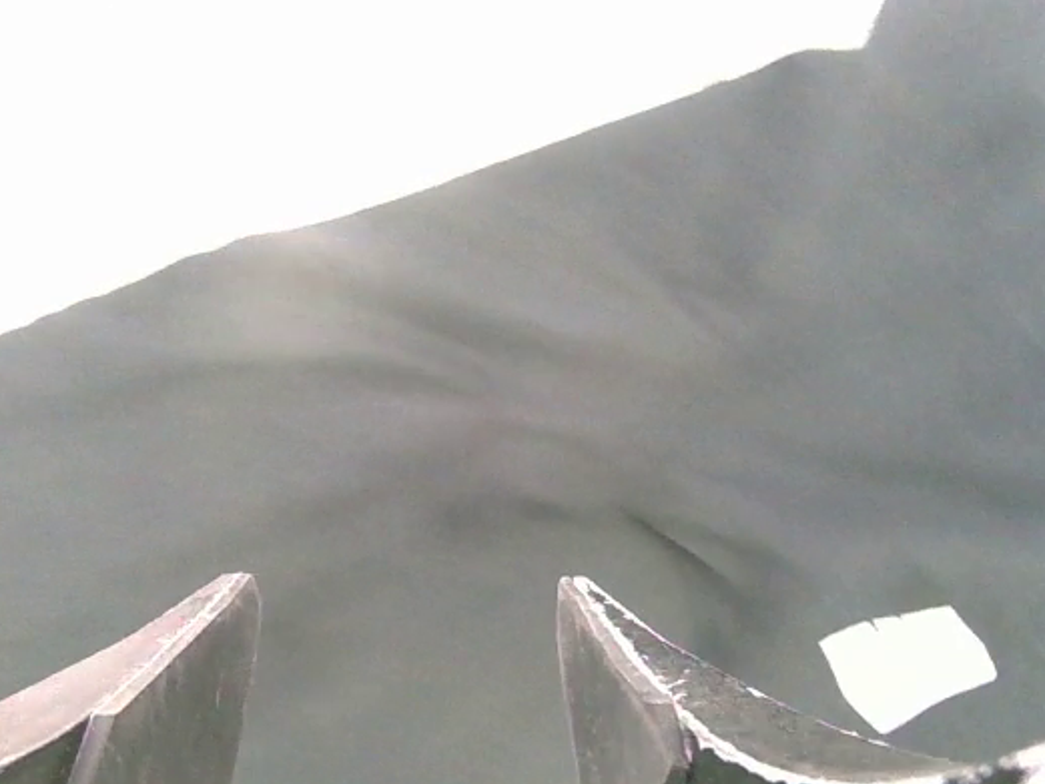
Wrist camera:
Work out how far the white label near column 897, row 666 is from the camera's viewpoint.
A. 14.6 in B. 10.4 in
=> B
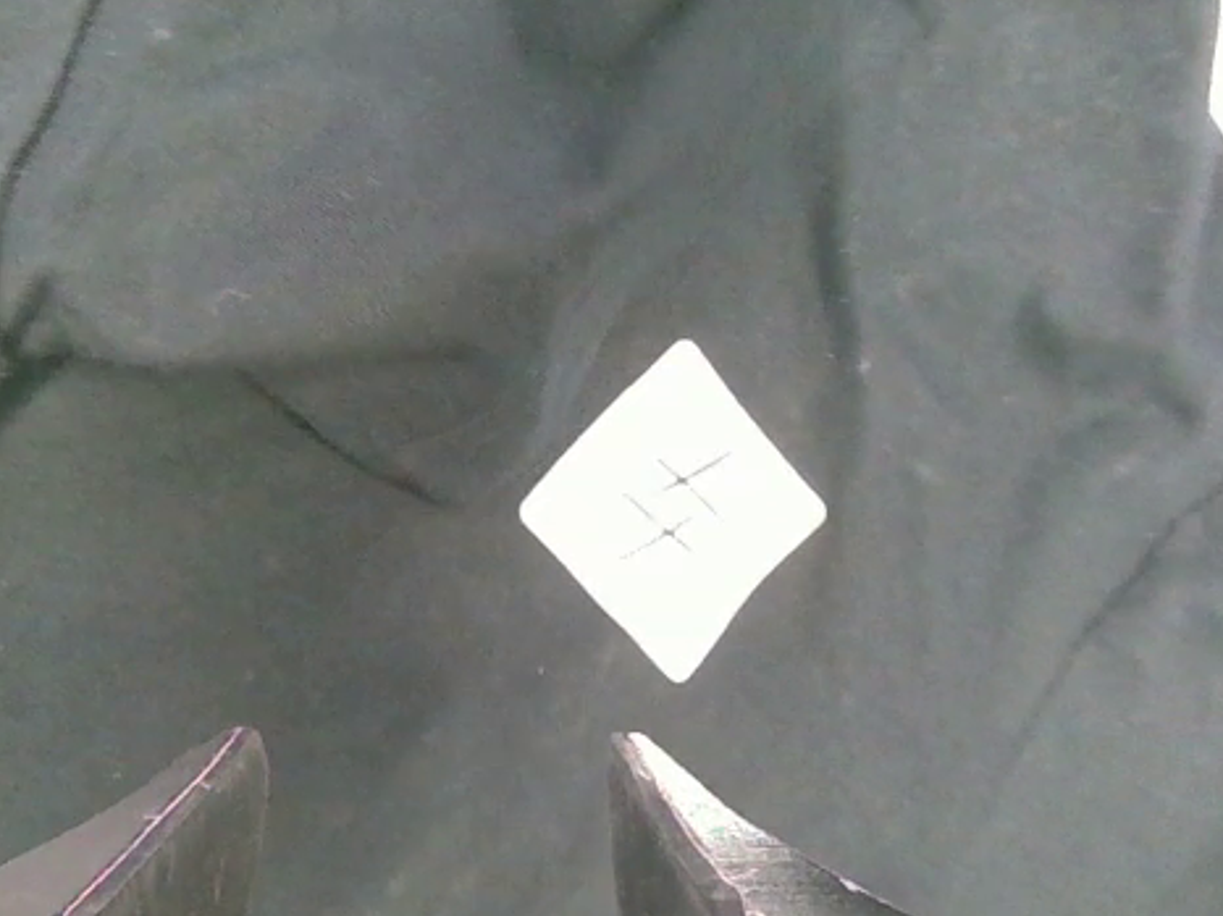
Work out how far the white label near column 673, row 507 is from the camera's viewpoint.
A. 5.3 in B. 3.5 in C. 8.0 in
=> C
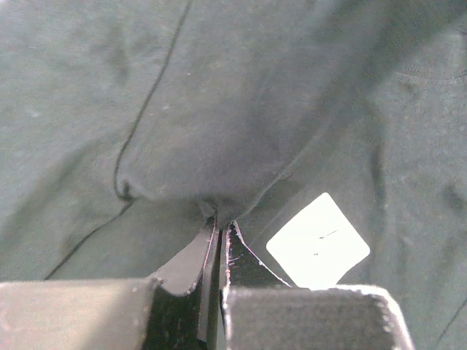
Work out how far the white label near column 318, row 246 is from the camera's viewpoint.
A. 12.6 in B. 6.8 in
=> B
